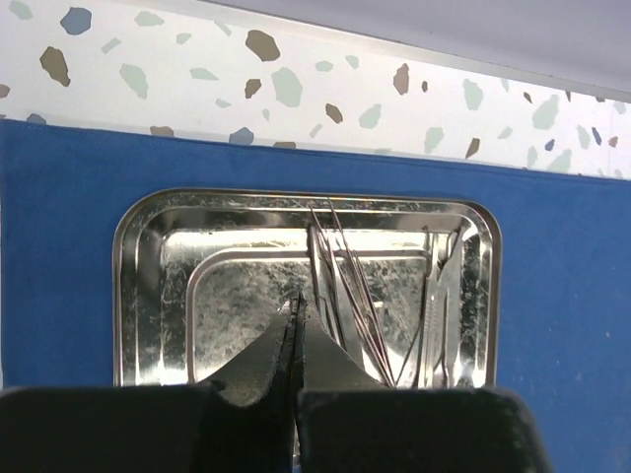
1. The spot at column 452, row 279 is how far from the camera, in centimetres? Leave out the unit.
27.0
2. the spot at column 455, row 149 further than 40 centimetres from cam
No.
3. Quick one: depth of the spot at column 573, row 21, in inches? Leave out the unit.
10.8
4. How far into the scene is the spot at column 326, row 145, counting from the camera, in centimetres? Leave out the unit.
24.2
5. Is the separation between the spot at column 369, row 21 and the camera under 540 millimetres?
Yes.
